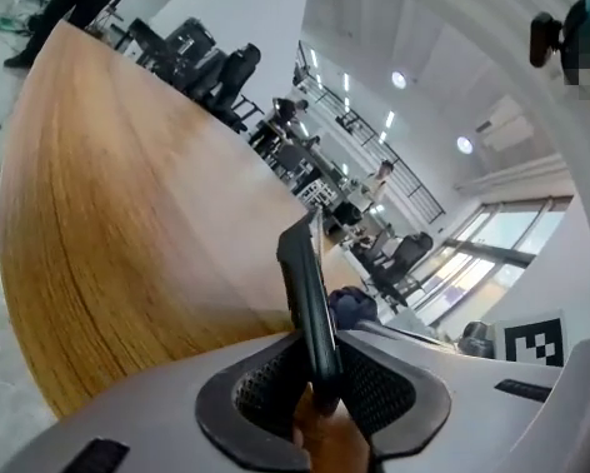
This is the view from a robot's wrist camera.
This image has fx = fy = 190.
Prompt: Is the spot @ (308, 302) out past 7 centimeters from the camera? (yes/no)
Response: yes

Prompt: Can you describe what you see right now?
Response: I see a tilted wide-angle view of a bright office-like room, with a wooden table, a dark object at my gripper, office chairs, people in the background and large windows.

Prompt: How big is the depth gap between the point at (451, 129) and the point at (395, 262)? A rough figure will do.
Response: 197 centimeters

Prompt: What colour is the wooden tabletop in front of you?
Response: The tabletop is brown.

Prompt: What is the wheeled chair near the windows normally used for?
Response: It is normally used for sitting on, such as when working at a desk.

